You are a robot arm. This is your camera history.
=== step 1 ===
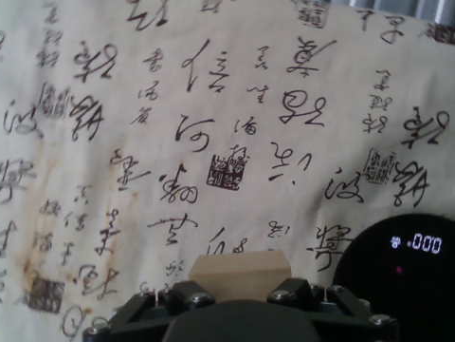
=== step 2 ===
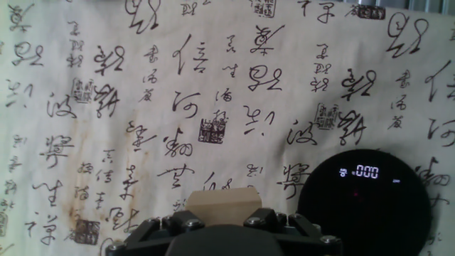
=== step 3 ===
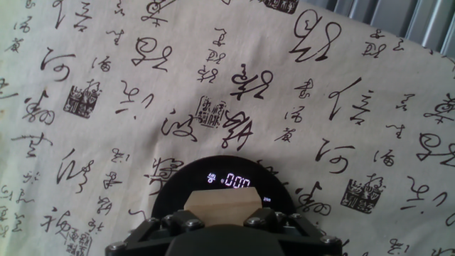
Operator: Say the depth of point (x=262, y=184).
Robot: About 0.315 m
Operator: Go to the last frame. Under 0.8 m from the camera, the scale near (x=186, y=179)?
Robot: Yep
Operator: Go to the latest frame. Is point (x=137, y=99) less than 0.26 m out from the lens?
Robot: Nope
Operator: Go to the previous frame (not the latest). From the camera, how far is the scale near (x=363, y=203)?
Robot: About 0.363 m
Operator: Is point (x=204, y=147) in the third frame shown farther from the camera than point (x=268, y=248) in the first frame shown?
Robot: Nope
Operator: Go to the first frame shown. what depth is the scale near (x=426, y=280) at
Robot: About 0.361 m
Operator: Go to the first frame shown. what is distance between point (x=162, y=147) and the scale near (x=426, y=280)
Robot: About 0.260 m
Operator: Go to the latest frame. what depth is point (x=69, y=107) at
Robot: About 0.341 m
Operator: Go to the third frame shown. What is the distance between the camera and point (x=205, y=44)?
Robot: About 0.324 m
